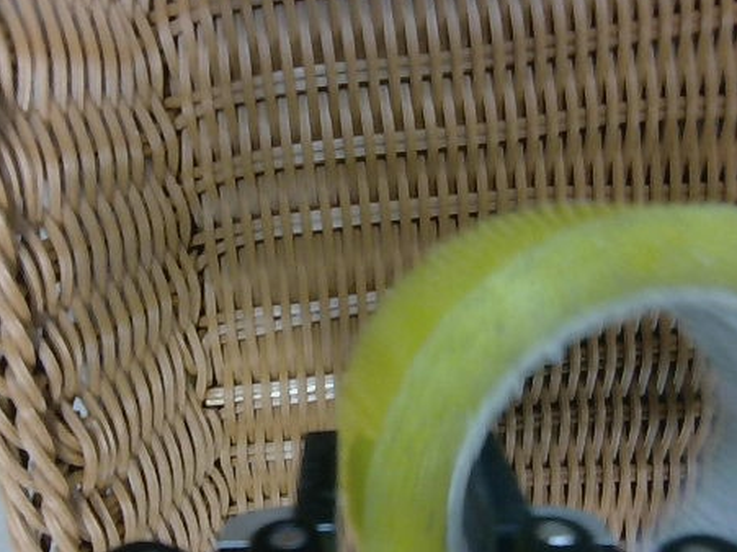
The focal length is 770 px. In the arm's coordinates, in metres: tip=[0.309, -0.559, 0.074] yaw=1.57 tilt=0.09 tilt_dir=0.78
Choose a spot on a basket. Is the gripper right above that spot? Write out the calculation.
Basket: at (58, 227)
Spot straight below the gripper: (403, 475)
Gap right in the picture ≈ -0.075 m
Gap up in the picture ≈ 0.049 m
Picture right, in the arm's axes = (cos(yaw), sin(yaw)) = (cos(1.57), sin(1.57)) = (0.001, 1.000)
Picture up, in the arm's axes = (-sin(yaw), cos(yaw)) = (-1.000, 0.001)
Move = gap right × picture right + gap up × picture up = -0.075 × (0.001, 1.000) + 0.049 × (-1.000, 0.001) = (-0.049, -0.075) m
New position = tip + move = (0.309, -0.559) + (-0.049, -0.075) = (0.260, -0.634) m
Distance to move = √((-0.049)² + (-0.075)²) = 0.090 m
Lined up (within 0.02 m)? 0.090 ≥ 0.02, so no
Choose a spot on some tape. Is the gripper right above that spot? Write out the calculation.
Tape: at (549, 293)
Spot straight below the gripper: (403, 475)
Gap right in the picture ≈ 0.023 m
Gap up in the picture ≈ 0.044 m
Picture right, in the arm's axes = (cos(yaw), sin(yaw)) = (cos(1.57), sin(1.57)) = (0.001, 1.000)
Picture up, in the arm's axes = (-sin(yaw), cos(yaw)) = (-1.000, 0.001)
Move = gap right × picture right + gap up × picture up = 0.023 × (0.001, 1.000) + 0.044 × (-1.000, 0.001) = (-0.044, 0.023) m
New position = tip + move = (0.309, -0.559) + (-0.044, 0.023) = (0.265, -0.536) m
Distance to move = √((-0.044)² + 0.023²) = 0.050 m
Lined up (within 0.02 m)? 0.050 ≥ 0.02, so no
